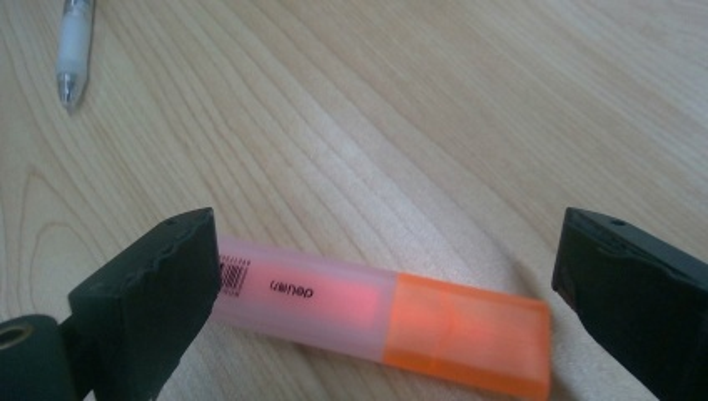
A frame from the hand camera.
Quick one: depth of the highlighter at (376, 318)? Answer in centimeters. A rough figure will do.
Its depth is about 9 centimeters.
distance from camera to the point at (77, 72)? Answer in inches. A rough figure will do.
6 inches.
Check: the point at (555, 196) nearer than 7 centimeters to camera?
No.
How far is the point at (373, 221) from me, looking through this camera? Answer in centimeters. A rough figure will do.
About 12 centimeters from the camera.
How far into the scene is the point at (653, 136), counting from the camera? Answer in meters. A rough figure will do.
It's roughly 0.13 meters from the lens.
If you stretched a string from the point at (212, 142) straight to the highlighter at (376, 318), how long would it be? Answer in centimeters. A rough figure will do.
My estimate is 10 centimeters.
